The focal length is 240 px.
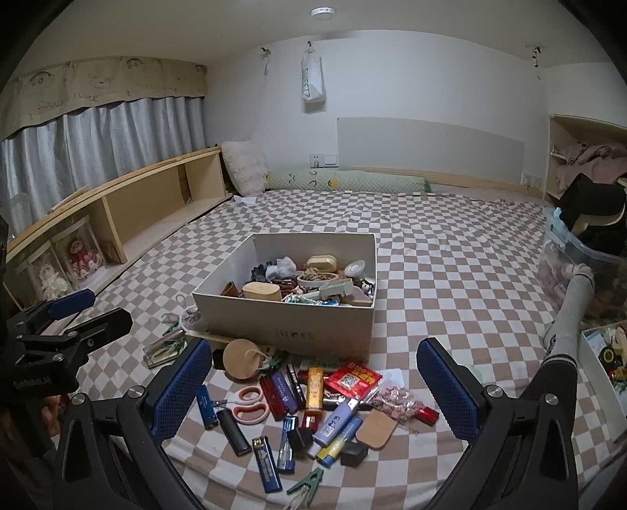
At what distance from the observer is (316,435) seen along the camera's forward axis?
0.820 feet

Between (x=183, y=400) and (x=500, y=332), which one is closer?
(x=183, y=400)

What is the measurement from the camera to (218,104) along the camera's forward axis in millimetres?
1212

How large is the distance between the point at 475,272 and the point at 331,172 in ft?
3.155

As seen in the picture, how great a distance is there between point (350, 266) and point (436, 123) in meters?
1.088

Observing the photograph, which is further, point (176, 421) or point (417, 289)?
point (417, 289)

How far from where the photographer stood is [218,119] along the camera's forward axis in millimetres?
1274

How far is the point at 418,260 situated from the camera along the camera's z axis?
0.623 meters

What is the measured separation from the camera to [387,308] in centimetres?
48.0

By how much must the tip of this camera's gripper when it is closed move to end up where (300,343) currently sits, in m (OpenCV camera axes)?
(-0.027, 0.081, 0.249)

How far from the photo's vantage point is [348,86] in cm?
103.4

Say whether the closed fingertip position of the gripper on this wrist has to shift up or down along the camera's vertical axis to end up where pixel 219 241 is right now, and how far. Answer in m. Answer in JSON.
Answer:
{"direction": "up", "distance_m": 0.139}

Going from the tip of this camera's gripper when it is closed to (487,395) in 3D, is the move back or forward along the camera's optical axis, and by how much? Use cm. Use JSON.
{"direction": "back", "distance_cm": 7.0}

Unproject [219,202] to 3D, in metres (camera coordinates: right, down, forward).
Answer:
(-0.499, -0.346, 1.142)

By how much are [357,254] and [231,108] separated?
1.350 meters

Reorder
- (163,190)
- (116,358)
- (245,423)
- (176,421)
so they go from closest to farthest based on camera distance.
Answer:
1. (176,421)
2. (245,423)
3. (116,358)
4. (163,190)

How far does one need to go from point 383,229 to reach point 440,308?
0.408 meters

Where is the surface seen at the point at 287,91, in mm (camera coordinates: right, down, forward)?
(-168, -1029, 1115)

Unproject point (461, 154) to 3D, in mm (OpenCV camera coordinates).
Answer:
(821, -652, 1074)

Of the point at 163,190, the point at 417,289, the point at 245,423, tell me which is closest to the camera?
the point at 245,423

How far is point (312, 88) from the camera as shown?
99.3 centimetres

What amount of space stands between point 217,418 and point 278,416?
3.59 inches

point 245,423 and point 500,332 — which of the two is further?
point 500,332

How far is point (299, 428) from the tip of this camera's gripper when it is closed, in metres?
0.202

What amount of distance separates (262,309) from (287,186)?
1068 millimetres

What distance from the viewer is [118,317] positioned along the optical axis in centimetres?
11.5

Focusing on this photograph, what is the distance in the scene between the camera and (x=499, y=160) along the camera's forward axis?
3.309ft
